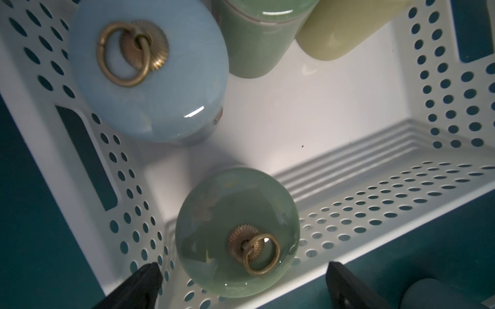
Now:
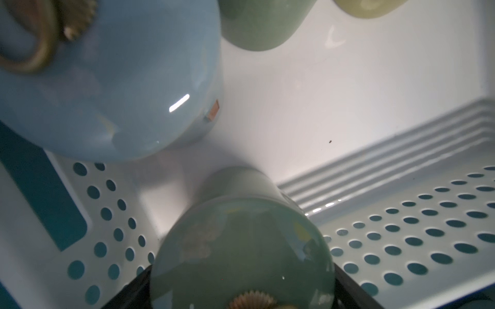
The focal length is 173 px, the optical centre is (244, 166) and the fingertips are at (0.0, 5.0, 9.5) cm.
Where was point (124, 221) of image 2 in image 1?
[141, 202]
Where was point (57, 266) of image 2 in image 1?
[103, 219]
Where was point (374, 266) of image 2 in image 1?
[333, 232]
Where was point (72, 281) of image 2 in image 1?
[112, 233]
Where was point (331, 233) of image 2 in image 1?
[305, 216]
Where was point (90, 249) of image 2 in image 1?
[121, 216]
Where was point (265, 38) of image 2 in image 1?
[255, 70]
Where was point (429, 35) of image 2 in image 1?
[368, 74]
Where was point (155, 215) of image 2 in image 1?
[162, 203]
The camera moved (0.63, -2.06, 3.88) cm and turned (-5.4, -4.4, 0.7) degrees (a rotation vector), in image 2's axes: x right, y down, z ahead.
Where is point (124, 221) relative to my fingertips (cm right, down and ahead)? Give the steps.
In image 1: (141, 202)
Lens distortion: small
Corrected for the turn = (141, 202) rotated by (5.4, 4.4, -0.7) degrees = (160, 185)
Parallax in x = 160 − 124 = 36 px
Pixels from centre = 160 − 244 = -84 px
Depth = (focal length × move right − pixels from centre × move ahead) ÷ parallax = (173 × 0.63 − (-84) × 3.88) ÷ 36 = (108.99 − (-325.92)) ÷ 36 = 434.91 ÷ 36 = 12.1 cm
Right of the camera ≈ -8.3 cm
Down from the camera ≈ 3.6 cm
Offset = (right, down, depth) − fingertips = (-8.3, 3.6, 12.1) − (0.0, 5.0, 9.5) = (-8.3, -1.4, 2.6) cm
Between the fingers? no
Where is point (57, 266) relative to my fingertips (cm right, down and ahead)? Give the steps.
In image 1: (103, 219)
Lens distortion: small
Corrected for the turn = (103, 219) rotated by (5.4, 4.4, -0.7) degrees = (127, 201)
Parallax in x = 127 − 57 = 70 px
Pixels from centre = 127 − 244 = -117 px
Depth = (focal length × move right − pixels from centre × move ahead) ÷ parallax = (173 × 0.63 − (-117) × 3.88) ÷ 70 = (108.99 − (-453.96)) ÷ 70 = 562.95 ÷ 70 = 8.0 cm
Right of the camera ≈ -8.8 cm
Down from the camera ≈ 4.3 cm
Offset = (right, down, depth) − fingertips = (-8.8, 4.3, 8.0) − (0.0, 5.0, 9.5) = (-8.8, -0.7, -1.5) cm
Between the fingers? no
